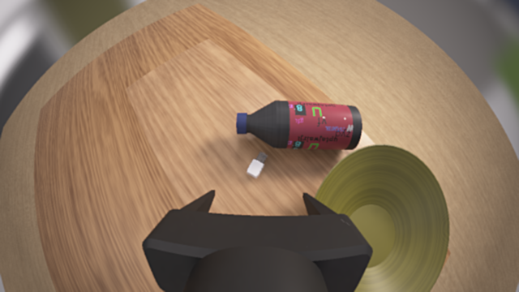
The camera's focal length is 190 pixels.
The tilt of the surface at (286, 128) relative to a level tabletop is 40°.
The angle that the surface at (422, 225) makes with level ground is 40°.
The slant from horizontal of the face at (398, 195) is 39°.
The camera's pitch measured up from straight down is 25°.
